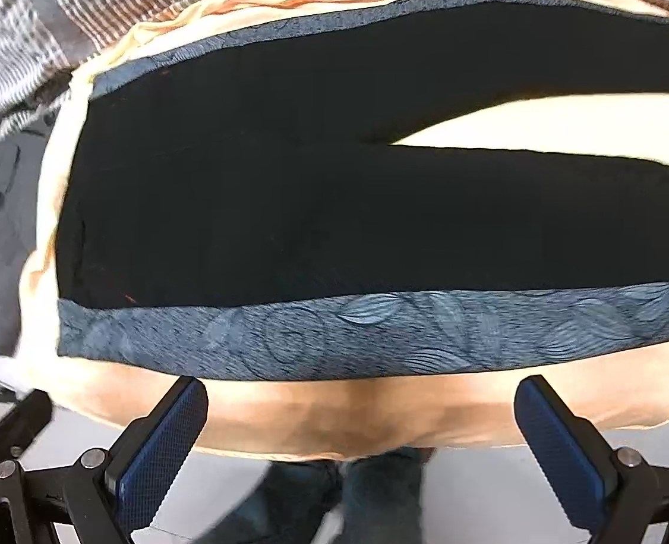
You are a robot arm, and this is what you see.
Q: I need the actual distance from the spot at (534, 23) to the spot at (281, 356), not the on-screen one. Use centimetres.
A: Roughly 39.7 cm
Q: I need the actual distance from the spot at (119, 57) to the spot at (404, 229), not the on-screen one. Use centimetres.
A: Roughly 44.7 cm
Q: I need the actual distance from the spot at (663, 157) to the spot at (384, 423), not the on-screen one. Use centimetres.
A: Roughly 35.3 cm
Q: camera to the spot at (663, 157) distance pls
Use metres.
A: Roughly 0.221 m
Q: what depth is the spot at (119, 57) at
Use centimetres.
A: Roughly 37.1 cm
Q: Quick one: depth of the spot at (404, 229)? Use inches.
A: Roughly 10.2 in
